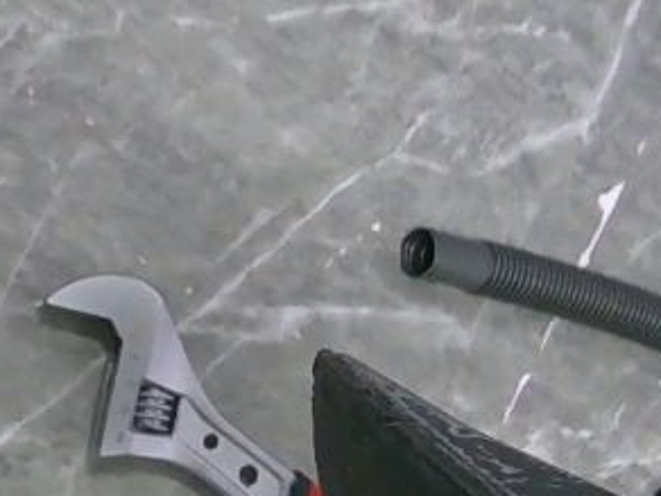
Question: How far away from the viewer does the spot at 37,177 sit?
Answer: 367 mm

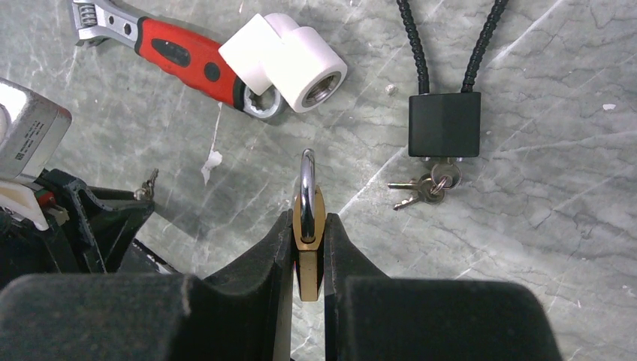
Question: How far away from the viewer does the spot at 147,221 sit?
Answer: 314 mm

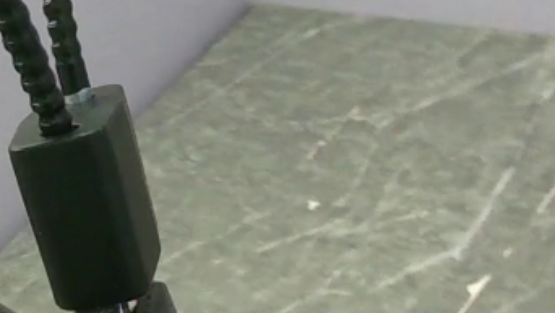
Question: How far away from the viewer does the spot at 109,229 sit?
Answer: 113 mm

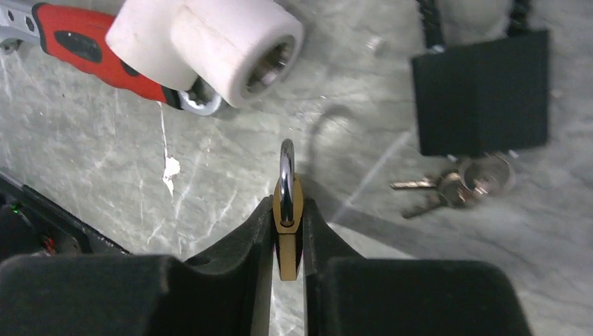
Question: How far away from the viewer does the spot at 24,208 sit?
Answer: 345 mm

